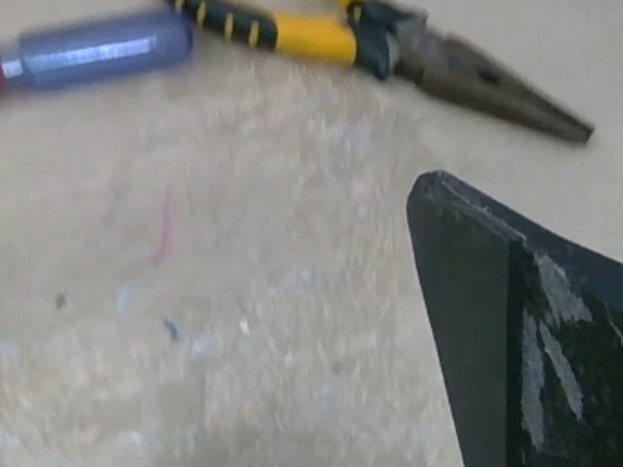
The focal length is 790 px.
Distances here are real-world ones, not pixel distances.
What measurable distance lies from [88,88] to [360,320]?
123 mm

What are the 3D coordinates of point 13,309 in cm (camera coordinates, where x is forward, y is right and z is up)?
(22.5, -8.9, -2.3)

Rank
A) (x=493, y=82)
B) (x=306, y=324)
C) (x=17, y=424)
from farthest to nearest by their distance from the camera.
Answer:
(x=493, y=82) → (x=306, y=324) → (x=17, y=424)

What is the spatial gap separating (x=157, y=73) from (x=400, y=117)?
0.087 m

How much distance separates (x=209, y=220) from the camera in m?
0.249

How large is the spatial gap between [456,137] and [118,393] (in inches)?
5.60

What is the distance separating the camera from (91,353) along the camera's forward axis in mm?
223

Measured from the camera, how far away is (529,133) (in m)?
0.284

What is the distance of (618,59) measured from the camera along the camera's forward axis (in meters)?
0.307

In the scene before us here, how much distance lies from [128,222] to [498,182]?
0.122 meters

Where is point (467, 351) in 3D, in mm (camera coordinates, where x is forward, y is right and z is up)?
(133, 24, -19)

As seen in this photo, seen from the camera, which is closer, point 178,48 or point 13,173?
point 13,173

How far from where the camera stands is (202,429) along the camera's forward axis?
0.713ft

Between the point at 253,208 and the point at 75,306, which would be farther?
the point at 253,208

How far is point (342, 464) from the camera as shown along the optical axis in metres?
0.219

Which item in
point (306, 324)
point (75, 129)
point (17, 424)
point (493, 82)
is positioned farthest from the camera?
point (493, 82)

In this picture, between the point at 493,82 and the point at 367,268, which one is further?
the point at 493,82

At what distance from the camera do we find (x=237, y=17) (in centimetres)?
27.2

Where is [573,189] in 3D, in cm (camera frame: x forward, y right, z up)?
(27.4, 8.3, 1.5)

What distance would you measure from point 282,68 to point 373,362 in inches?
4.40

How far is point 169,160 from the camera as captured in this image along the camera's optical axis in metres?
0.258

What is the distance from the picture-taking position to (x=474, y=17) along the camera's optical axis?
30.8cm
